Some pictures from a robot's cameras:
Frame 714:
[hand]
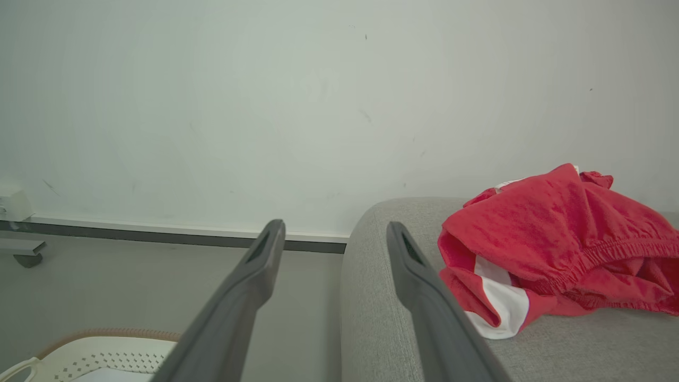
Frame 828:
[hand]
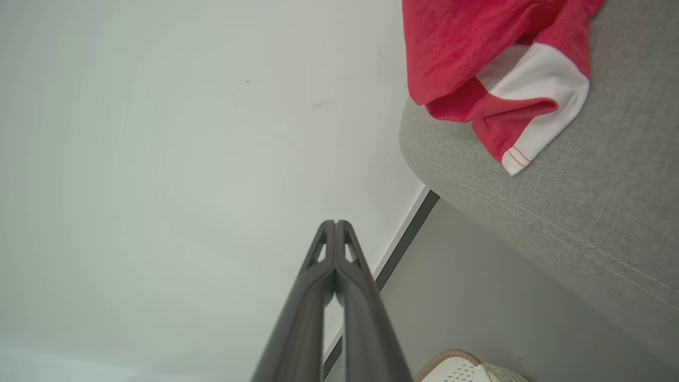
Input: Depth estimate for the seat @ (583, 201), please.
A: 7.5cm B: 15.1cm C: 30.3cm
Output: B
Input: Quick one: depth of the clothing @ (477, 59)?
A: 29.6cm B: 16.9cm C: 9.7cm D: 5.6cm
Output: B
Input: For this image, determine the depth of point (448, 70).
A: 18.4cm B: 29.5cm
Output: A
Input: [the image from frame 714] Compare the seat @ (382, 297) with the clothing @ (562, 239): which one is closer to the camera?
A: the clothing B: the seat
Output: A
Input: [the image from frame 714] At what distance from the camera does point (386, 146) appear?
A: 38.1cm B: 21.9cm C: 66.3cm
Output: C
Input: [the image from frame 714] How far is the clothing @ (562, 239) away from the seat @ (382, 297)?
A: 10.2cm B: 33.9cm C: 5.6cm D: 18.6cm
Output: D
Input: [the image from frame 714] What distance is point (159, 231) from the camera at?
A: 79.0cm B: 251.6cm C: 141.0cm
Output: A
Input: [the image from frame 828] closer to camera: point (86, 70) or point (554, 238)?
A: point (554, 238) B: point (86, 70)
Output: A
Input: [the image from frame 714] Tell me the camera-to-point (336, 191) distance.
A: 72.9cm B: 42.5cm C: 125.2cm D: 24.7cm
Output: A
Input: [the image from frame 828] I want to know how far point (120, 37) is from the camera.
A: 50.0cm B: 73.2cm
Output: A
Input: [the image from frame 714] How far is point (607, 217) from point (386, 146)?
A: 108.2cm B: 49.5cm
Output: B
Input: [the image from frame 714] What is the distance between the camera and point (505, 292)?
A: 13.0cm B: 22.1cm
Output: B
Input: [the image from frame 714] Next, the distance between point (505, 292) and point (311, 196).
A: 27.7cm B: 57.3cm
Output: B
